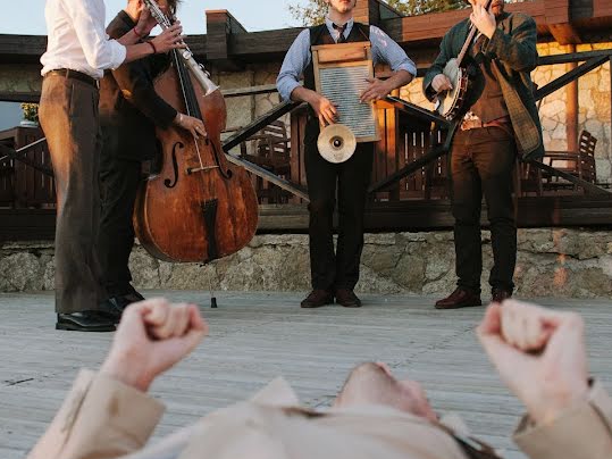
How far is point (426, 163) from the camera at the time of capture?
18.7 feet

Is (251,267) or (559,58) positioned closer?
(559,58)

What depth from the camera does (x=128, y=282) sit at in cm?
463

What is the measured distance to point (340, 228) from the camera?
4.85m

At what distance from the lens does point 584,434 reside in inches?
30.6

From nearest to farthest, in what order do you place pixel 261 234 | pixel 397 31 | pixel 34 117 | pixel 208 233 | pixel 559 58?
pixel 208 233 → pixel 559 58 → pixel 261 234 → pixel 397 31 → pixel 34 117

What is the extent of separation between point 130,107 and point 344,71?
4.11ft

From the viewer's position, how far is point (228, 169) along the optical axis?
14.7 feet

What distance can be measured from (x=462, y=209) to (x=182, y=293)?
2484 mm

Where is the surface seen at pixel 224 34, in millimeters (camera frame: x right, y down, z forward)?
(-1019, -2437, 10316)

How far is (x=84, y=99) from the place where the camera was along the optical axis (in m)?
3.92

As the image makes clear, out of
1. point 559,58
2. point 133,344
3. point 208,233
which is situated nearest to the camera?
point 133,344

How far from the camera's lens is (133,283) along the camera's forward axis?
6807 mm

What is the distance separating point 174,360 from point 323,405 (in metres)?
1.25

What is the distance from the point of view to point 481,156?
4.49 meters

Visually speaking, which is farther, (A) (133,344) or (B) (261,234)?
(B) (261,234)

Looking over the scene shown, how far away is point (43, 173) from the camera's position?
23.1ft

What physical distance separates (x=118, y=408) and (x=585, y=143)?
27.1 feet

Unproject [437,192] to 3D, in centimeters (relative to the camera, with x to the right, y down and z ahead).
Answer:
(115, -32, 713)

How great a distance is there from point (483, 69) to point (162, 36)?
175 centimetres

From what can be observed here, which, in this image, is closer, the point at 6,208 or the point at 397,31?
the point at 6,208

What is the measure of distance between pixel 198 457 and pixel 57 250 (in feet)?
11.2

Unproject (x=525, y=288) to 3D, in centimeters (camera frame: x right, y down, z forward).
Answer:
(146, 39, 541)
